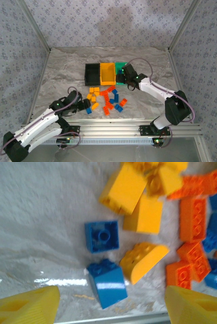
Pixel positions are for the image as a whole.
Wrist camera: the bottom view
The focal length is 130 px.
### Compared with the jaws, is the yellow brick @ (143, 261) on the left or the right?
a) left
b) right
b

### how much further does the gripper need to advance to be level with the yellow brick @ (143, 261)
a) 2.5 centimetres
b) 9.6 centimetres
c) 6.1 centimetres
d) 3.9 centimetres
c

